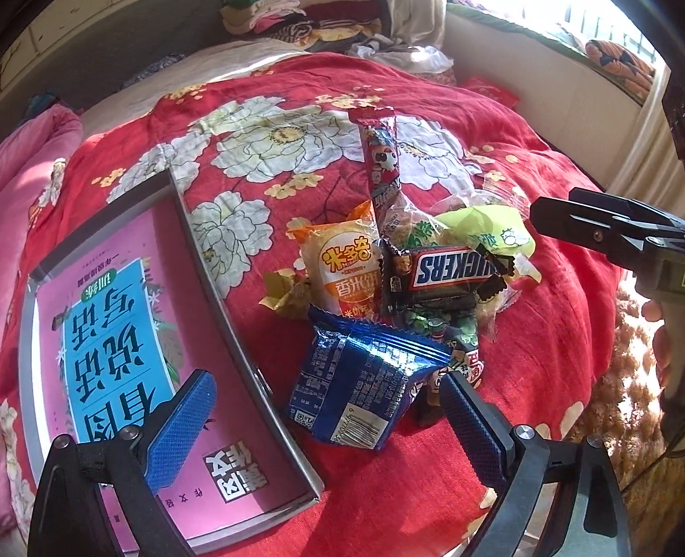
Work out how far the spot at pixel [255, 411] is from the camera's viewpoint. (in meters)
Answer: It's 0.143 meters away.
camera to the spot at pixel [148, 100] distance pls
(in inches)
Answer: Maybe 22.6 inches.
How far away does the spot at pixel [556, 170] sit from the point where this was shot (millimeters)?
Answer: Roughly 260 millimeters.
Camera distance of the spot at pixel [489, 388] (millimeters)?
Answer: Its depth is about 147 millimeters.
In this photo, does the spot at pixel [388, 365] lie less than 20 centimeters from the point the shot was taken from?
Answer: yep
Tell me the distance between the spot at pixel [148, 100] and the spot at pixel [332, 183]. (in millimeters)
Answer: roughly 827 millimeters
